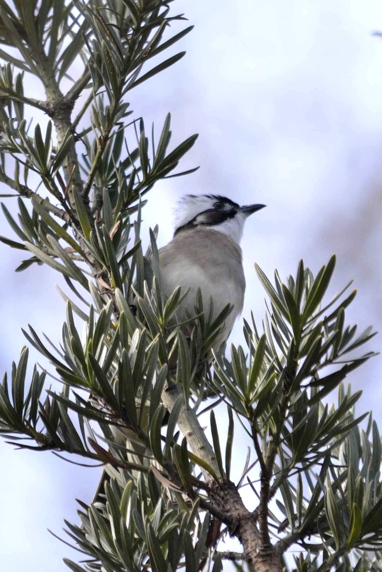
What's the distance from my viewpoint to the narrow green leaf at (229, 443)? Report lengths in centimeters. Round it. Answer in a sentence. The camera sees the narrow green leaf at (229, 443) at a depth of 44 cm.
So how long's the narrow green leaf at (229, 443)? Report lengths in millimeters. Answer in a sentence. From one end to the other, the narrow green leaf at (229, 443) is roughly 35 mm.
